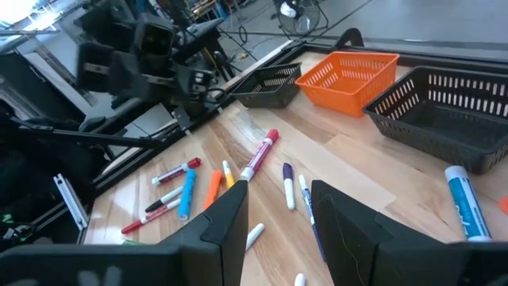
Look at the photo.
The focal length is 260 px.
(1) Give me the depth of the blue-capped white marker at <459, 182>. A rough figure will do. Tell me briefly.
Solution: It's about 257 millimetres away.
(2) What's the horizontal offset of the blue-capped white marker at <459, 182> from the tool tip in this view? A rough figure will do. Tell me briefly.
Solution: Close to 195 millimetres right.
